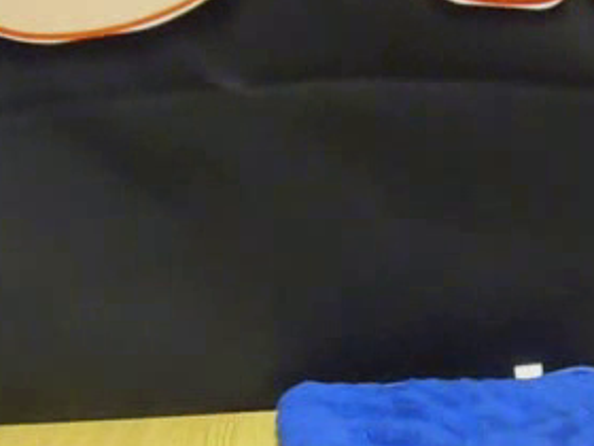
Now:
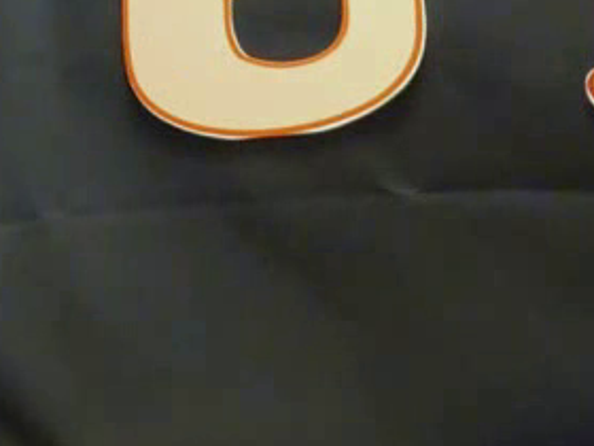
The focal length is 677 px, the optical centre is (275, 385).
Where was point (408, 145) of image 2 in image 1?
[236, 39]
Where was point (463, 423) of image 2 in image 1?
[302, 325]
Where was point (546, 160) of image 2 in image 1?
[385, 49]
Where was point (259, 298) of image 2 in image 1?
[85, 204]
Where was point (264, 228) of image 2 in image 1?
[86, 132]
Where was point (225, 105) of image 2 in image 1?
[46, 9]
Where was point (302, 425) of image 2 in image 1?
[137, 332]
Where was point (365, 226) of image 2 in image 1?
[190, 124]
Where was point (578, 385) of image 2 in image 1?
[422, 284]
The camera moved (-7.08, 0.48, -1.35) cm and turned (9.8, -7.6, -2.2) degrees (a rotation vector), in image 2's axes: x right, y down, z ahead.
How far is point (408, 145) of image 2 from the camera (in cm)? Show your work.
Match in image 1: (236, 39)
Lens distortion: too large to triangulate
Depth by eye ≈ 55.7 cm
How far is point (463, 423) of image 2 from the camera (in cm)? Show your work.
Match in image 1: (302, 325)
Lens distortion: too large to triangulate
Depth by eye ≈ 62.8 cm
